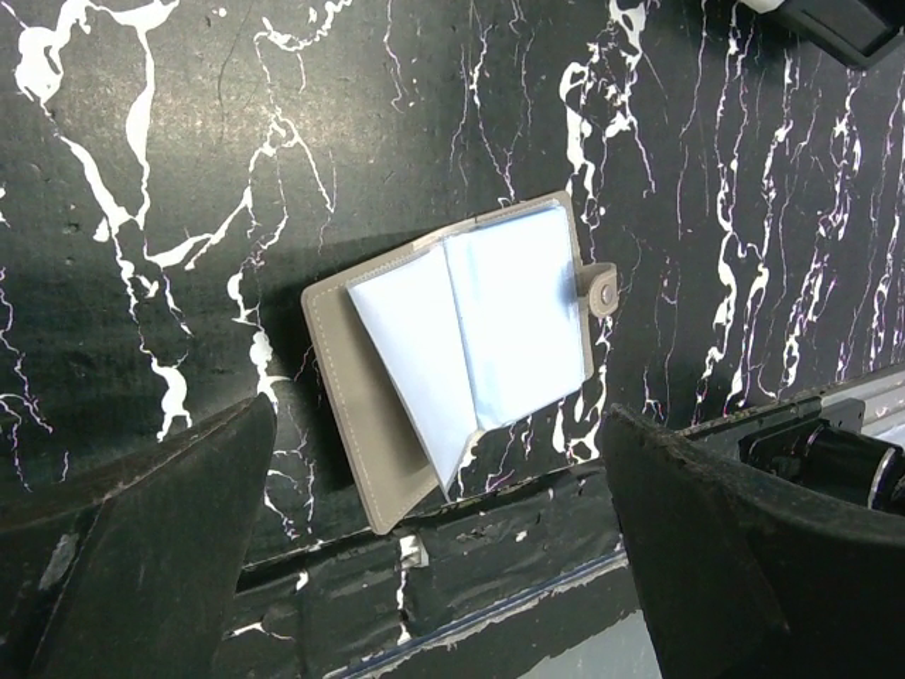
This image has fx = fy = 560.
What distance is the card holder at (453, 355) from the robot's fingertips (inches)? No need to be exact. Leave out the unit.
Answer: 4
